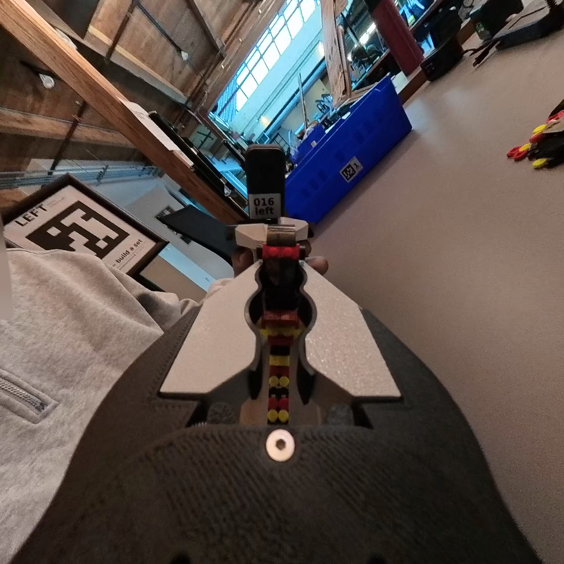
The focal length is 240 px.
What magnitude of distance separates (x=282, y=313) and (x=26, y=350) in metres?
0.274

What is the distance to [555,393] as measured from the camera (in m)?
0.095

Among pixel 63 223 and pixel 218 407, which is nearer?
pixel 218 407

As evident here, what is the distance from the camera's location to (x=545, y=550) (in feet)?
0.245

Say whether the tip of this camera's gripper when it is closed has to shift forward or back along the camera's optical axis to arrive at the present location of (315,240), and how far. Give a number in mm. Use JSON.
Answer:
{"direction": "forward", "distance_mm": 301}

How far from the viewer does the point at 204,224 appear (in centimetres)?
136.1

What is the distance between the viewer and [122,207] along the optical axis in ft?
13.413

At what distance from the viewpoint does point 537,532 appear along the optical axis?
0.255 feet

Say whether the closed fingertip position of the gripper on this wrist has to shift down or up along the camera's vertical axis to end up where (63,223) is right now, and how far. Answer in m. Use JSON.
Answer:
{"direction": "up", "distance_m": 0.135}

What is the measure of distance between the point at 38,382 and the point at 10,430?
0.143 ft

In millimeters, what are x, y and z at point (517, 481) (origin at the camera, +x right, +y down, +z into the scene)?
(87, 74, 88)

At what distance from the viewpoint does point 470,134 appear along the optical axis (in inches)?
11.03

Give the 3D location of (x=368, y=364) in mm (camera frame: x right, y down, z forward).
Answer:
(26, 25, 72)

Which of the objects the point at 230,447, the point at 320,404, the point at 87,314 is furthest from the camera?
the point at 87,314

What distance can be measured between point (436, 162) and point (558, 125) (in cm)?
12.8

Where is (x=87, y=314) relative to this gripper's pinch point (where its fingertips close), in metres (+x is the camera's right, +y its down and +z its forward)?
(-0.240, 0.054, 0.139)

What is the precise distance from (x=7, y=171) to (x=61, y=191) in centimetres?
389.3

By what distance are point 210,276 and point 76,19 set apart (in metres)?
3.531

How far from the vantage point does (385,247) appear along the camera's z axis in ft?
0.840

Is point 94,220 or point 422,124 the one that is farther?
point 94,220

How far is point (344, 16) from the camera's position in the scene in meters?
4.230

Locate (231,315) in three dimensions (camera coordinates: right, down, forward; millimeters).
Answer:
(-19, 13, 90)

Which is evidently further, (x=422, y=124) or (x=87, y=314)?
(x=422, y=124)

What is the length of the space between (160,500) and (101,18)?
4.652 metres

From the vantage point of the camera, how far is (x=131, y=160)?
499.2cm

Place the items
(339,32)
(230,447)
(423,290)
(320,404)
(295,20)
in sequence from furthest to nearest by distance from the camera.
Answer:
1. (295,20)
2. (339,32)
3. (423,290)
4. (320,404)
5. (230,447)

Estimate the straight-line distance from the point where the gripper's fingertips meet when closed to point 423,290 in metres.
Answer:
0.113
